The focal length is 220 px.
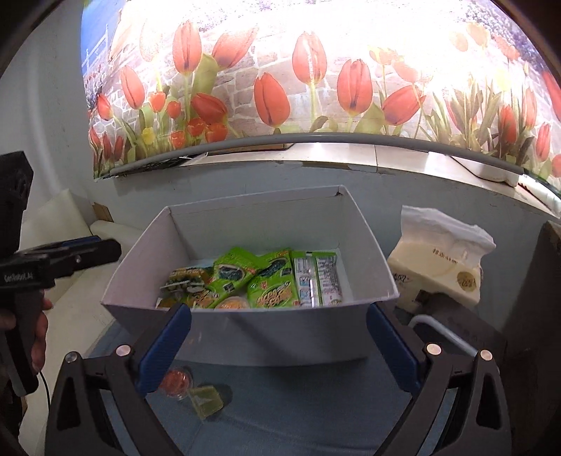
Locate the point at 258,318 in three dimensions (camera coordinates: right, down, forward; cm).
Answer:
(-1.4, 5.6, 15.3)

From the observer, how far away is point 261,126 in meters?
0.349

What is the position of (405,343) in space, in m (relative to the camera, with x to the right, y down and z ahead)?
(0.050, 0.039, 0.066)

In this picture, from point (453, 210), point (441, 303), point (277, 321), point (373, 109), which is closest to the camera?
point (277, 321)

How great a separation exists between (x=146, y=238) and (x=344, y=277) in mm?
294

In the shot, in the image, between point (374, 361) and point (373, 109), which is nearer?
point (374, 361)

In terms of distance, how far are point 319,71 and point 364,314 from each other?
1.131 ft

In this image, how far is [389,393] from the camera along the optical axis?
6.65 inches

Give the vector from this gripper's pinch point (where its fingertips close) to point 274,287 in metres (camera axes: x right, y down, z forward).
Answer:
(-0.005, 0.023, 0.154)

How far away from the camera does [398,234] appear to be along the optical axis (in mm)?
384

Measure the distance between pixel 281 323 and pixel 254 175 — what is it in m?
0.357

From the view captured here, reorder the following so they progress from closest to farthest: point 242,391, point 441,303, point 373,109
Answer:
point 441,303, point 242,391, point 373,109

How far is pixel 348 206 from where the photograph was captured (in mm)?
280

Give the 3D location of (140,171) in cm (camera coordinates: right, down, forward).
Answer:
(-44.2, -23.2, 56.9)

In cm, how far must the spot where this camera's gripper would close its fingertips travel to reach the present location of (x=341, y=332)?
7.7

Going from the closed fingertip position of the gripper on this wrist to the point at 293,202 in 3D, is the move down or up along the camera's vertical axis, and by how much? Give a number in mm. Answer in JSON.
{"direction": "up", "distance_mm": 96}

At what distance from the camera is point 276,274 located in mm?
300

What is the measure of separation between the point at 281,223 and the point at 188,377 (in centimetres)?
25.7

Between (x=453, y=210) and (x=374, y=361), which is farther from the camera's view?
(x=453, y=210)

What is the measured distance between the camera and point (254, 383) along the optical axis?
8.08 inches

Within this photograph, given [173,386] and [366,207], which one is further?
[366,207]

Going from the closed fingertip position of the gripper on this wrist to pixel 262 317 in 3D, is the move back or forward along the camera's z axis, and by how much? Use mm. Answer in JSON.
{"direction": "forward", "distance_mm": 23}

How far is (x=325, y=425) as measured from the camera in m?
0.156

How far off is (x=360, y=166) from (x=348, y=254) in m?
0.168

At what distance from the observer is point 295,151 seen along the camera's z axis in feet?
1.436

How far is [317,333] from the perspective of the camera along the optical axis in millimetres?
167

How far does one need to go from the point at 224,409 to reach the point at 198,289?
0.162 metres
